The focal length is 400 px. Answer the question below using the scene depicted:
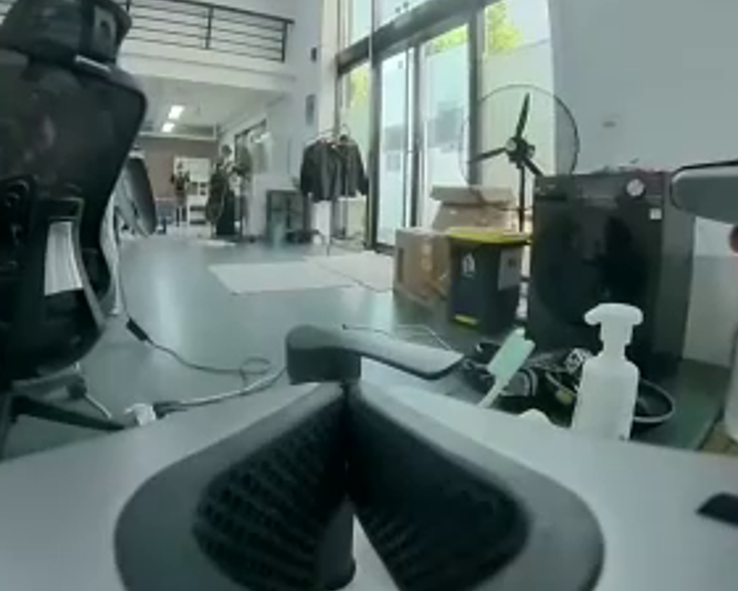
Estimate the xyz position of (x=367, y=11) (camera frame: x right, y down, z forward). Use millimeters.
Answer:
(27, -4050, 4787)

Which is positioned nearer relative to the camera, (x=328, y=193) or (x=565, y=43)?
(x=565, y=43)

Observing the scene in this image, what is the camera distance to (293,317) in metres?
2.52

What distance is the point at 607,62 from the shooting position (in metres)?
2.06

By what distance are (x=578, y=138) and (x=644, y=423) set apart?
6.053 feet

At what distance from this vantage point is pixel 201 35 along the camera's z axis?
5350mm

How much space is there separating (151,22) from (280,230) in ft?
13.47

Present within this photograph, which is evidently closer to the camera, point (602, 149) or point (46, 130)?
point (46, 130)

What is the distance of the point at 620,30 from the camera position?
1.93 meters

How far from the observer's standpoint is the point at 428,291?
2884 millimetres

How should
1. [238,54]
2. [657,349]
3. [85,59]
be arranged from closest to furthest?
[85,59] → [657,349] → [238,54]

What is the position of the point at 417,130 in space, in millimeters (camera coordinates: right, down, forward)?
(573, -1833, 4205)

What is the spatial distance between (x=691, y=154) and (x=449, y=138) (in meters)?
2.46

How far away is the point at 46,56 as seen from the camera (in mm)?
571

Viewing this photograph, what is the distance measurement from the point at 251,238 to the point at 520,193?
4.76m

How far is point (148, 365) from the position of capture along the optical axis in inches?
64.69

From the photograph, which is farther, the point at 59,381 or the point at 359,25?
the point at 359,25

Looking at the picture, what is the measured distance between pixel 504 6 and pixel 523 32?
1.231 ft

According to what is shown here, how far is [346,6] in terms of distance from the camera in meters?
5.27

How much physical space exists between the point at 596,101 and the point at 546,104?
0.46 m

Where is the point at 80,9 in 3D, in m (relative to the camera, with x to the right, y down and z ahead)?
(-0.632, -0.582, 0.585)

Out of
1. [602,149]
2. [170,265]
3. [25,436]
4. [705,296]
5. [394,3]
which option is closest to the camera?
[25,436]

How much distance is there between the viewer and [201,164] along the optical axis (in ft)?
23.57
